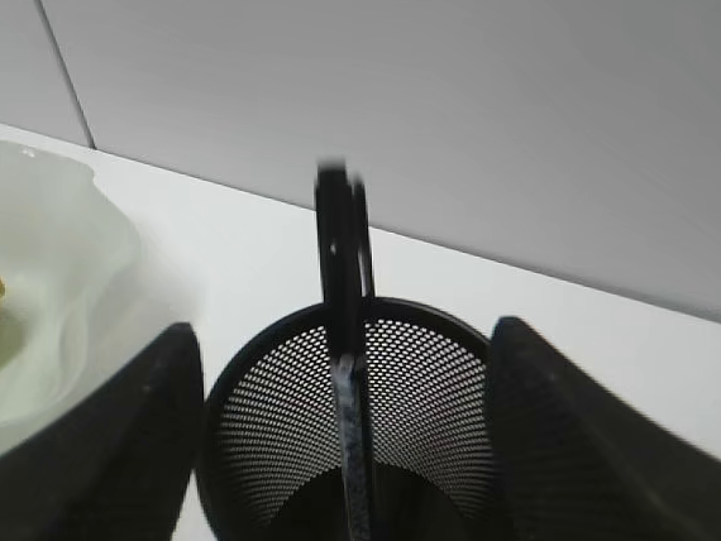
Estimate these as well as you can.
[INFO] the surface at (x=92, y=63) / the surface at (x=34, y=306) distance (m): 0.156
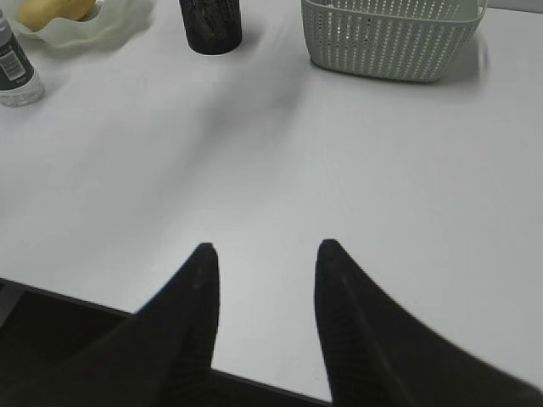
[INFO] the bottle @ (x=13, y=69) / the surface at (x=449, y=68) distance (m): 0.492
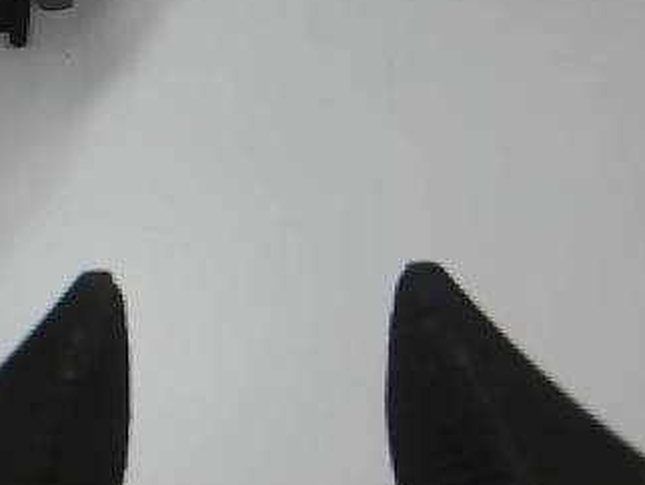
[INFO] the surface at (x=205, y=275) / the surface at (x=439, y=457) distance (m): 0.281
